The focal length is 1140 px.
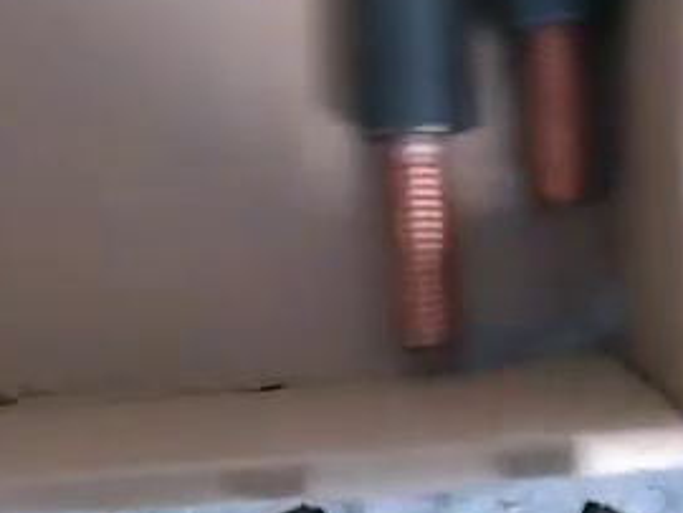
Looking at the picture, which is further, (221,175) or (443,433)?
(221,175)

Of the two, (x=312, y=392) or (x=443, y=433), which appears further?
(x=312, y=392)

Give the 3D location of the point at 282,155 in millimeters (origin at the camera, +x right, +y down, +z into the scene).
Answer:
(-9, -15, 174)

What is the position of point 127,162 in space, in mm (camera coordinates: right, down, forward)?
(-32, -14, 176)

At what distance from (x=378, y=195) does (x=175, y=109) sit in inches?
1.30

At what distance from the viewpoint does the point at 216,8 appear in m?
0.174

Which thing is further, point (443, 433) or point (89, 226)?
point (89, 226)

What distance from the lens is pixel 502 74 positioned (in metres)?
0.171

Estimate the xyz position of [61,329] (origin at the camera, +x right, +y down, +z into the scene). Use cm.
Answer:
(-4.3, 1.1, 17.8)

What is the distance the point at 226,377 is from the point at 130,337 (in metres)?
0.016

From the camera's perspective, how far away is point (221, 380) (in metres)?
0.177

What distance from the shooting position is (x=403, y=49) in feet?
0.512

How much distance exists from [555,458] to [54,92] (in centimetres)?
9.6

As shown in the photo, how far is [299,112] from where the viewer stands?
0.569 feet

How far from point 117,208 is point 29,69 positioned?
24 mm

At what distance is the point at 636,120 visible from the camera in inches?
5.88

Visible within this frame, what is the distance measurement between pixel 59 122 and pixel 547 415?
87mm

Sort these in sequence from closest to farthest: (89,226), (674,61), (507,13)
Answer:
(674,61)
(507,13)
(89,226)

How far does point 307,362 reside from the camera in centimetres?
17.6

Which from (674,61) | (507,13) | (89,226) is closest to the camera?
(674,61)

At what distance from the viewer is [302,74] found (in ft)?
0.568

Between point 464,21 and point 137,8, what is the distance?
0.050 m

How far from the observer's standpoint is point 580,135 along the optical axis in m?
0.162
